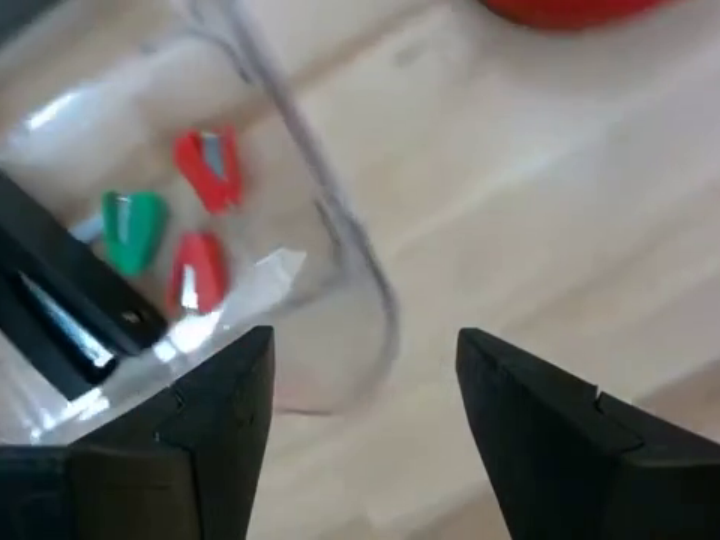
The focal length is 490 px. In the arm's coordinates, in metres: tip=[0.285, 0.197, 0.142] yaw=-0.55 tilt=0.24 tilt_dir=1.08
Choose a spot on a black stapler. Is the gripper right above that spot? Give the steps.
Black stapler: at (71, 314)
Spot straight below the gripper: (348, 282)
Error right in the picture ≈ -0.131 m
Error up in the picture ≈ -0.012 m
Picture right, in the arm's axes = (cos(yaw), sin(yaw)) = (cos(-0.55), sin(-0.55)) = (0.853, -0.523)
Picture up, in the arm's axes = (-sin(yaw), cos(yaw)) = (0.523, 0.853)
Move = error right × picture right + error up × picture up = -0.131 × (0.853, -0.523) + (-0.012) × (0.523, 0.853) = (-0.118, 0.058) m
Goal = tip + move = (0.285, 0.197) + (-0.118, 0.058) = (0.167, 0.255) m
Length of the move = √((-0.118)² + 0.058²) = 0.131 m
Lined up (within 0.02 m)? 0.131 ≥ 0.02, so no
